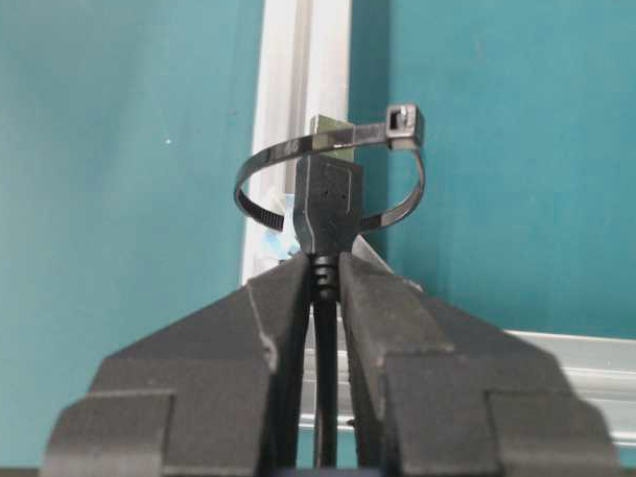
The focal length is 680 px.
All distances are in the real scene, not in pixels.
Between pixel (361, 91) and pixel (242, 119), the distance is 4.8 centimeters.
Relative to the camera, pixel (589, 331) sits at a depth of 24.3 centimeters.
The straight-line distance between pixel (95, 315) and pixel (499, 78) is 18.0 centimeters.
The camera's distance to pixel (242, 119) comes out to 25.1 centimeters.
The front-to-back separation from pixel (375, 305) back to pixel (436, 192) is 14.8 centimeters.
